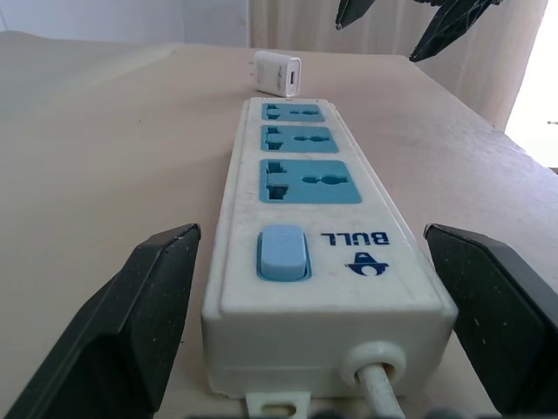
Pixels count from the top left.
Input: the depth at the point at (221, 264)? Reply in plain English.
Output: Close to 8.4 centimeters.
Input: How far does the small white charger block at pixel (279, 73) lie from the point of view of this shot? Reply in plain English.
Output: 32.9 centimeters.
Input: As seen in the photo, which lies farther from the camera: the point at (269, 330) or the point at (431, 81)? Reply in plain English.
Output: The point at (431, 81) is deeper.
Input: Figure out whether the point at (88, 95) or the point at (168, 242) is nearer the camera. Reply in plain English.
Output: It's the point at (168, 242).
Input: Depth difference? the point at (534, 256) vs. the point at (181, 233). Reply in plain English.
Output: Just about 5.0 centimeters.
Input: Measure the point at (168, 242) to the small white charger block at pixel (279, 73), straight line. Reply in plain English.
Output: Around 28.2 centimeters, point to point.
